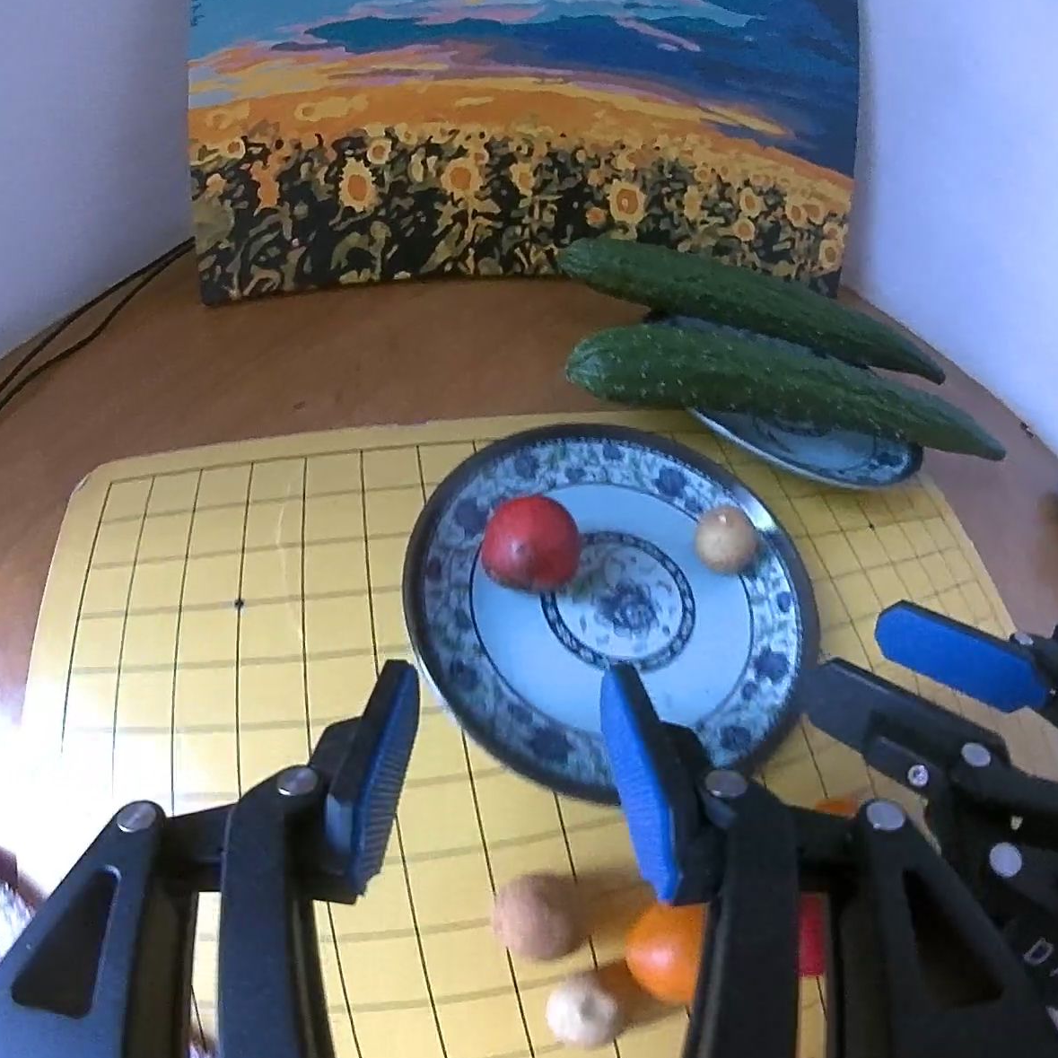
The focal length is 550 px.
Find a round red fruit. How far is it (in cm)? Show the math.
Location: (530, 542)
Edges: (484, 532), (579, 553)
Apparent size = √((579 - 484)² + (553 - 532)²) = 97 px
True size ≈ 3.0 cm
Depth = focal length · true size / apparent size = 550 · 3.0 / 97 = 17.0 cm
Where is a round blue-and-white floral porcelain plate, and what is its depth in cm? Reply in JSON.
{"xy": [773, 666], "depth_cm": 17.3}
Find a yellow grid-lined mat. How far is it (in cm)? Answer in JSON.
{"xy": [216, 604], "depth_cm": 17.3}
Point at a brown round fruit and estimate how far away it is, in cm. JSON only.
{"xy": [535, 913], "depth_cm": 10.9}
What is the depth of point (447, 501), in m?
0.192
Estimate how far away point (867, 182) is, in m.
0.349
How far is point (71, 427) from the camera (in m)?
0.221
